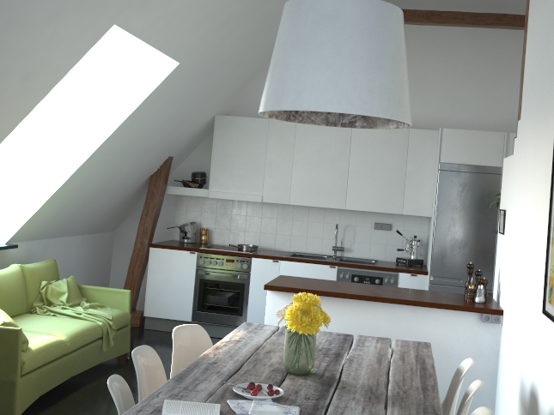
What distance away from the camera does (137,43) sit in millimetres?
5480

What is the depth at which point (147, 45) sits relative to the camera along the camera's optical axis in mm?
5517

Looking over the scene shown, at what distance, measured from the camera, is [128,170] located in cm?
751

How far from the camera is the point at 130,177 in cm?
776

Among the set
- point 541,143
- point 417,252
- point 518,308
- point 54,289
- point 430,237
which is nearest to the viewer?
point 541,143

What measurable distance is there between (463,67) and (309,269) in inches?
110

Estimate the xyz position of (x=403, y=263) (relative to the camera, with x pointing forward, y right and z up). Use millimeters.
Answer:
(8134, 1342, -596)

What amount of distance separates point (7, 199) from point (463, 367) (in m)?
4.19

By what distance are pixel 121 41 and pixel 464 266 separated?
4046 mm

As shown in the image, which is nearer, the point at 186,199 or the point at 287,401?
the point at 287,401

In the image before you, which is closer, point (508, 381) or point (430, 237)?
point (508, 381)

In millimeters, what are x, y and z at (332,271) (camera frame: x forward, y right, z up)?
(7800, 569, -649)

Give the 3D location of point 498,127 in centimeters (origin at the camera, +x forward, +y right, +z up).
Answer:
(823, 241, 87)

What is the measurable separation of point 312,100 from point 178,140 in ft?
16.4

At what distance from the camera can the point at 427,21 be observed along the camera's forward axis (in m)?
7.91

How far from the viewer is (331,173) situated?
8081 mm

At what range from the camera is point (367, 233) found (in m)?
8.48

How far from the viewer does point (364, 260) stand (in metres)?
8.43

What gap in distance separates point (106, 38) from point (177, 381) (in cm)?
302

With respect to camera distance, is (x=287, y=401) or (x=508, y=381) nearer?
(x=287, y=401)

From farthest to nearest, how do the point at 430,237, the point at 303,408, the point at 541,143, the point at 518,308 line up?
the point at 430,237, the point at 518,308, the point at 541,143, the point at 303,408

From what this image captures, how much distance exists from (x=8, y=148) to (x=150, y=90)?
4.46ft

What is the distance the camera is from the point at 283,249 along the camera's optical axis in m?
8.63
